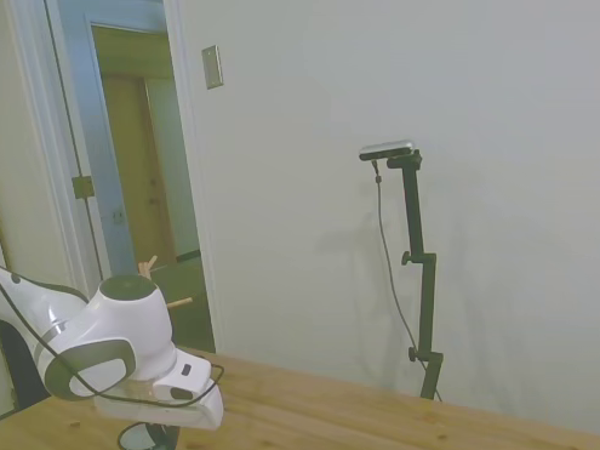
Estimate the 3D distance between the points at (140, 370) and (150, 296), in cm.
11.0
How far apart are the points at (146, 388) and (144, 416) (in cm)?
10.0
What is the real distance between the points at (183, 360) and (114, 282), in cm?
16.1
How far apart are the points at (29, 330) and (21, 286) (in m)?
0.060
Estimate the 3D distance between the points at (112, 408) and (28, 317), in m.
0.199
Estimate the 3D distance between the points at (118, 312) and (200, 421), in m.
0.233
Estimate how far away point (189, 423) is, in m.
0.718
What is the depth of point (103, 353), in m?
0.571
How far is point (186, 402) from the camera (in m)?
0.675
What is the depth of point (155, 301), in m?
0.601
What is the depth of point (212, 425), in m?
0.707
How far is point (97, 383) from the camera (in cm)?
58.3
